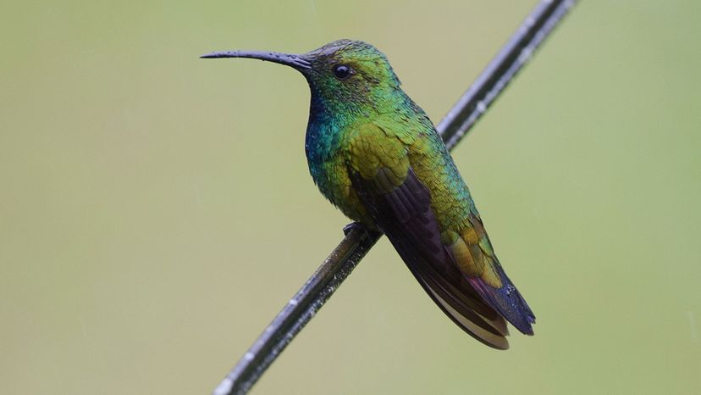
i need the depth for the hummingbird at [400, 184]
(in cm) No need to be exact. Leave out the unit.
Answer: 31
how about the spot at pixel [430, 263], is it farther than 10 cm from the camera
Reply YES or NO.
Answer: YES
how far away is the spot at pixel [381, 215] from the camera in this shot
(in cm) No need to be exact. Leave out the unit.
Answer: 31
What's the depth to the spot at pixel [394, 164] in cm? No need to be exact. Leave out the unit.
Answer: 31
